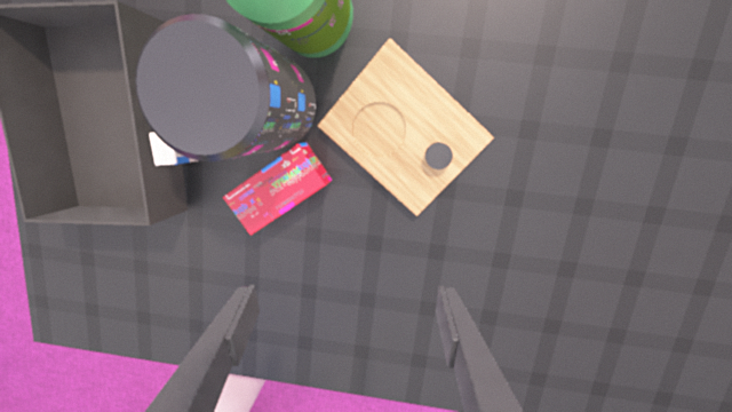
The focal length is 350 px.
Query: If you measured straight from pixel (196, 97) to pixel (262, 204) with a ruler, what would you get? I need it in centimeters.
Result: 11.1 cm
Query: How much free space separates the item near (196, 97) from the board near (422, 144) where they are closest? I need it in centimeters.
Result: 0.6 cm
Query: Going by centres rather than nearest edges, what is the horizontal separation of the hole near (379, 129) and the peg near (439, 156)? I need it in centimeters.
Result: 5.0 cm
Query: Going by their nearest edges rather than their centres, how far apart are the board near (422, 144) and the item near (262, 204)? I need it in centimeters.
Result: 1.8 cm
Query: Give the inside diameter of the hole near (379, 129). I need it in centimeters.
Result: 4.2 cm
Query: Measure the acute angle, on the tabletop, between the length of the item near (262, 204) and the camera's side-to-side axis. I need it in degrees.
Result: 34°
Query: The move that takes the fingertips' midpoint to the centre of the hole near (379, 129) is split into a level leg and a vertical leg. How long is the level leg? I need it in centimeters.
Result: 6.5 cm
